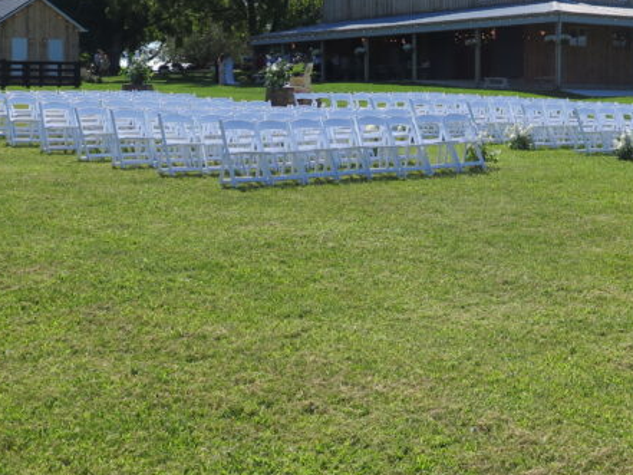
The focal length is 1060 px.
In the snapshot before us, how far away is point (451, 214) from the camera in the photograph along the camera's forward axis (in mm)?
10265

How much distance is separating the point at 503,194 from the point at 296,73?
19906 millimetres

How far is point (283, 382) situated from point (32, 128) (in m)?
13.9

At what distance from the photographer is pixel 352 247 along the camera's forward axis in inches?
339

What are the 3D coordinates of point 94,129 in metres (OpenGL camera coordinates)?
(-3.26, 1.61, -16.08)

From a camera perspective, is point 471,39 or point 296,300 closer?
point 296,300

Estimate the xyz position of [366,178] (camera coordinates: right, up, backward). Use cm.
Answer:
(63, 73, -1319)

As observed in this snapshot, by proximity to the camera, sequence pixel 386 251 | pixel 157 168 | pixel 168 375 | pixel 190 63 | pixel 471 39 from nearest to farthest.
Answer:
pixel 168 375
pixel 386 251
pixel 157 168
pixel 471 39
pixel 190 63

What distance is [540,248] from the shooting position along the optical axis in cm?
850

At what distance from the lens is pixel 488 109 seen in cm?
1882

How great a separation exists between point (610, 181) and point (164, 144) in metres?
5.61

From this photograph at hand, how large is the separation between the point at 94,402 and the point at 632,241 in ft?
17.3

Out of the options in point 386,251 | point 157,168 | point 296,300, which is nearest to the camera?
point 296,300

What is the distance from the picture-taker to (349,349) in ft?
18.9

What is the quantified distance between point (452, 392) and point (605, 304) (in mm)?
1967

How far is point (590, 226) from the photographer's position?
9.59 metres

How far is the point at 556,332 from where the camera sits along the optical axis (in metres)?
6.04

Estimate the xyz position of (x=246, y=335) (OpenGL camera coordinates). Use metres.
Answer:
(-0.38, -0.54, -6.09)

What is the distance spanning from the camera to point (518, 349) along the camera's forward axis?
225 inches

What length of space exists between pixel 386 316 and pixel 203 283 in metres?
1.53

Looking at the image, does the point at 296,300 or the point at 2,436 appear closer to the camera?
the point at 2,436

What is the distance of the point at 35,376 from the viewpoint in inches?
216

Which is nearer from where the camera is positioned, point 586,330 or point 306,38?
point 586,330
